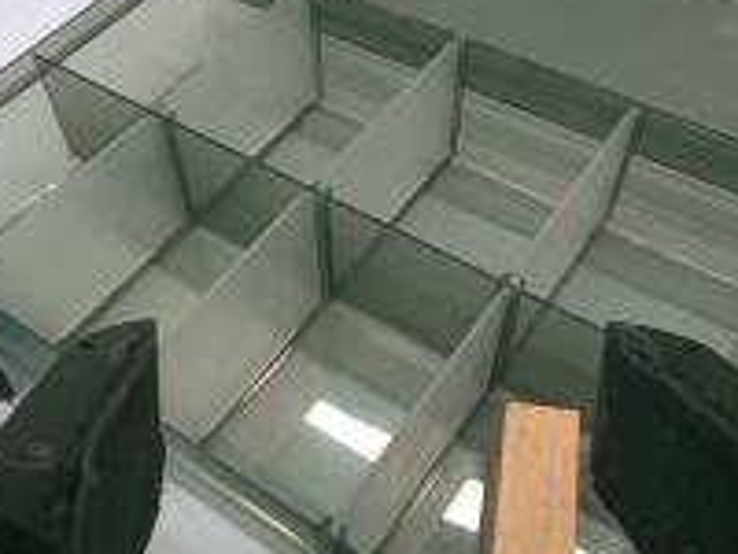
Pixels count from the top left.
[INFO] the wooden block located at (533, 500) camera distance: 15 cm.
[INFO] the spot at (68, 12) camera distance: 30 cm.
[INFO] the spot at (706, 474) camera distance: 8 cm.
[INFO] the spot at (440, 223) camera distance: 23 cm.
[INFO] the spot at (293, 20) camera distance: 23 cm.
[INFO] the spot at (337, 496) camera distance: 18 cm.
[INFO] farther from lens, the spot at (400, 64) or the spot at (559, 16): The spot at (559, 16).
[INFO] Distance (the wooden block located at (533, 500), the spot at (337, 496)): 5 cm.
